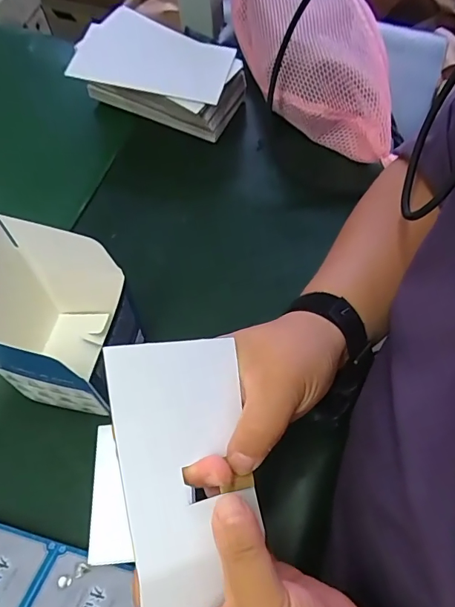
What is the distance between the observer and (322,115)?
17.96 inches

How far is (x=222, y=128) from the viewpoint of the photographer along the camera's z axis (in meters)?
0.500

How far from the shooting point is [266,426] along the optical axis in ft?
0.749

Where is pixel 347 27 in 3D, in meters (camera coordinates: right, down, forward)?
(0.122, -0.270, 0.489)

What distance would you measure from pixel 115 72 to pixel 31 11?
0.324 metres

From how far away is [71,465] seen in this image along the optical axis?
33.7cm

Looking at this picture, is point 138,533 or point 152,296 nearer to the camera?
point 138,533

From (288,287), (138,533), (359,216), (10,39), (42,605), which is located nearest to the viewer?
(138,533)

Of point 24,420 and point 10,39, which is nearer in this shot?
point 24,420

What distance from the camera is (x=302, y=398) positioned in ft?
0.791

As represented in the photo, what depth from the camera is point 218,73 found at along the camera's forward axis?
472mm

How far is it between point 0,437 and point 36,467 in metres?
0.043

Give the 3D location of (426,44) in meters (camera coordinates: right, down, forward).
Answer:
(0.239, -0.302, 0.574)

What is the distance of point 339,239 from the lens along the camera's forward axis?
1.217ft

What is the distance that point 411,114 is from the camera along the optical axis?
593 mm

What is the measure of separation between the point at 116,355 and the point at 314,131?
1.168ft

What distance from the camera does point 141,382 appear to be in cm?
22.7

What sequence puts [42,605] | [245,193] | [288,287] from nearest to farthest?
1. [42,605]
2. [288,287]
3. [245,193]

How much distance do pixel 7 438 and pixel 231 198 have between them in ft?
0.993

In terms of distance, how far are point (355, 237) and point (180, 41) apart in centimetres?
28.9

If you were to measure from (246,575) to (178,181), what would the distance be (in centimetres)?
38.7

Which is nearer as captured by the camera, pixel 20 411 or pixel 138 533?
pixel 138 533

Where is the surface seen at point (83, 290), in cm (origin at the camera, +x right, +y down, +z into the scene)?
(-11.1, -0.7, 35.6)
